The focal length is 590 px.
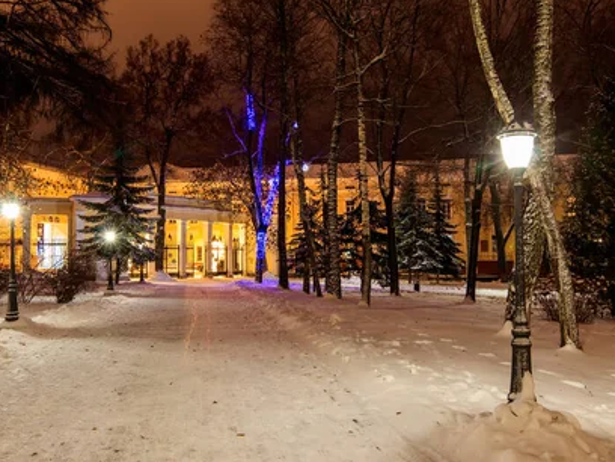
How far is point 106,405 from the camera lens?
291 inches

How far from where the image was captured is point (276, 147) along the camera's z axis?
3814 cm

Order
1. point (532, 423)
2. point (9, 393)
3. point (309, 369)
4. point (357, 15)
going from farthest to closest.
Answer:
1. point (357, 15)
2. point (309, 369)
3. point (9, 393)
4. point (532, 423)

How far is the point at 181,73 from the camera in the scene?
38.9 m

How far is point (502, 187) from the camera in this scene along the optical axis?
51379 mm

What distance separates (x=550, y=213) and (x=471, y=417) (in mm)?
5497

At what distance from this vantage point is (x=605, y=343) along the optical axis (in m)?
11.5

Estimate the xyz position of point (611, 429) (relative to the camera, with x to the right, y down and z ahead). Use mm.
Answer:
(3168, 2067, 6134)

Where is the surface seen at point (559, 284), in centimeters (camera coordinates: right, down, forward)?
(467, 99, 1089)

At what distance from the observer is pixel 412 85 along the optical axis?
78.7 feet

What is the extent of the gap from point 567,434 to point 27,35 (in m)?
18.4

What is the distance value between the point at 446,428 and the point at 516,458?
3.77ft

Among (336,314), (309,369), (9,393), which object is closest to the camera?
(9,393)

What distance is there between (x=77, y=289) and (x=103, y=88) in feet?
28.1

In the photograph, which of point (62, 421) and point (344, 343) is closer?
point (62, 421)

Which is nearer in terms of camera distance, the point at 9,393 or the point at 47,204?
the point at 9,393

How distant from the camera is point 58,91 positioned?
19.1 meters

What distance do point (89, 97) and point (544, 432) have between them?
1779 cm

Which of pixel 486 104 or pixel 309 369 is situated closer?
pixel 309 369

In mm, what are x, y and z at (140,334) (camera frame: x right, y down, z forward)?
(-3888, 2412, 13915)

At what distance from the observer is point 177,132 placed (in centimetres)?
3947

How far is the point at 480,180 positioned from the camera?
21.7 metres

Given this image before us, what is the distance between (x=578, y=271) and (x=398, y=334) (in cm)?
731
